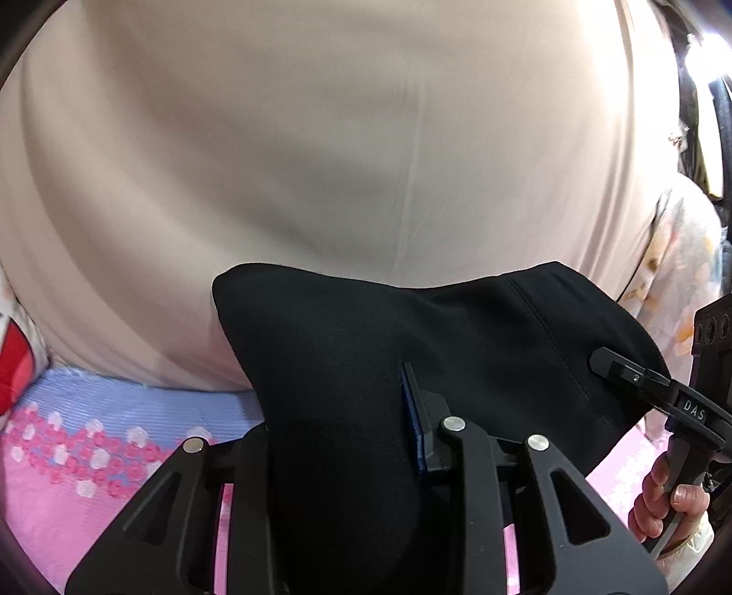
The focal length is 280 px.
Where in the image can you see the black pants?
(458, 348)

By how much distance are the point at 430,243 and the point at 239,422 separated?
1.159 ft

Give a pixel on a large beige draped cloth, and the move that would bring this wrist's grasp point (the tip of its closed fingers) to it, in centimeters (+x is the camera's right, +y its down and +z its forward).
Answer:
(366, 137), offset (0.2, -16.3, 6.4)

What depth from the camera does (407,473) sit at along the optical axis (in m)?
0.071

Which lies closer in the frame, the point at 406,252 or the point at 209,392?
the point at 406,252

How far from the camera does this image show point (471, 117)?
0.612 feet

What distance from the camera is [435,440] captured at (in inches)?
2.93

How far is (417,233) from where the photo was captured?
250 millimetres

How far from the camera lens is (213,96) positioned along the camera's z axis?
6.11 inches

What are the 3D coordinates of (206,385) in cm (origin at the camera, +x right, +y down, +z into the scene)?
(-24.2, 12.9, 37.0)

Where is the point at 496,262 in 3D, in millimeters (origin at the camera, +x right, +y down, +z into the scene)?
(156, -46, 305)

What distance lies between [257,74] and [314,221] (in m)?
0.140

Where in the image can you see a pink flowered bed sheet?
[69,494]

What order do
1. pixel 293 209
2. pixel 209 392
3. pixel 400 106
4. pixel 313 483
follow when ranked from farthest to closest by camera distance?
pixel 209 392, pixel 293 209, pixel 400 106, pixel 313 483

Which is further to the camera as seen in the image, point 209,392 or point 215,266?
point 209,392

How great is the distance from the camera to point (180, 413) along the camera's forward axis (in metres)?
0.342

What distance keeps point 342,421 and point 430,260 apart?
8.46 inches

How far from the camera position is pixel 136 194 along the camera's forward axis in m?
0.175

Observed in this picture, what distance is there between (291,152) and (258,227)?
73 millimetres

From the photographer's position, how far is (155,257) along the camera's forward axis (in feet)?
0.684
